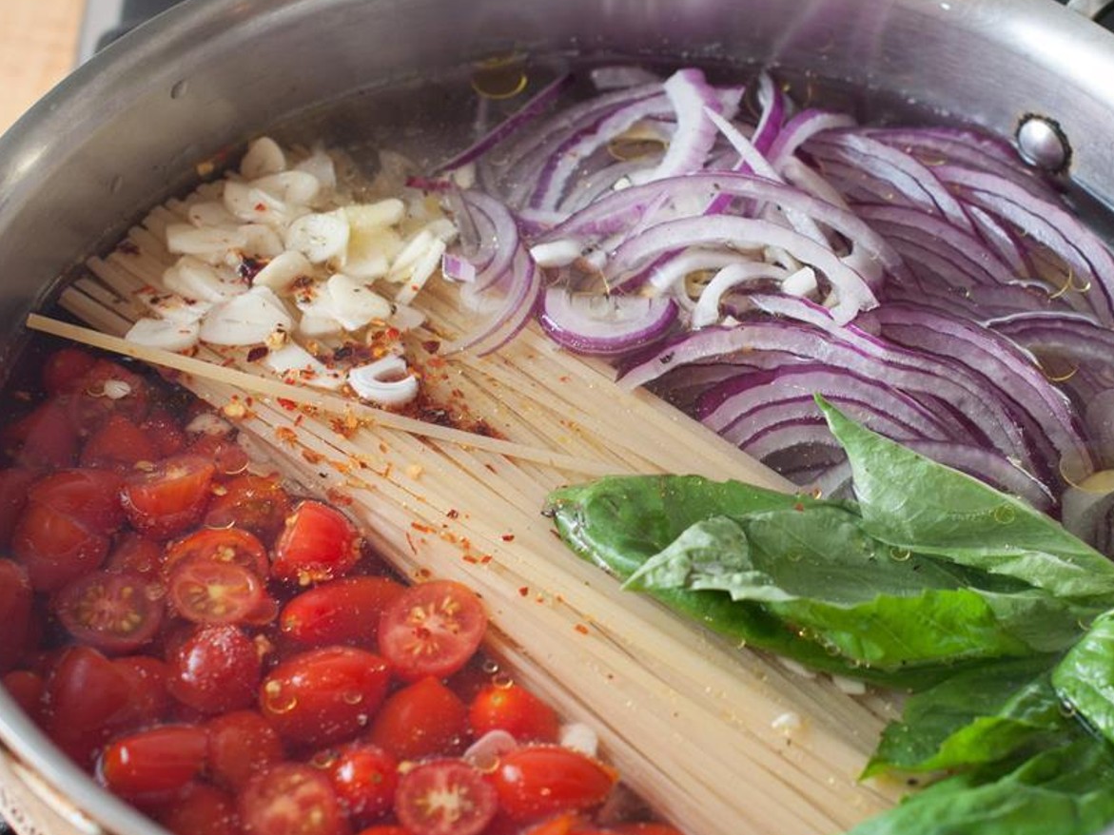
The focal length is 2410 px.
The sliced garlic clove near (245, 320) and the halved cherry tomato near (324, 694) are 109 mm apart.
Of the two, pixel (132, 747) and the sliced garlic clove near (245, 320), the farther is the sliced garlic clove near (245, 320).
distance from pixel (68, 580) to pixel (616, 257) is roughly 150 mm
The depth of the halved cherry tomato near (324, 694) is 485 mm.
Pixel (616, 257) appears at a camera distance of 571 mm.
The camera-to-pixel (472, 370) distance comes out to 557 mm.
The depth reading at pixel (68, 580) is 505 mm.
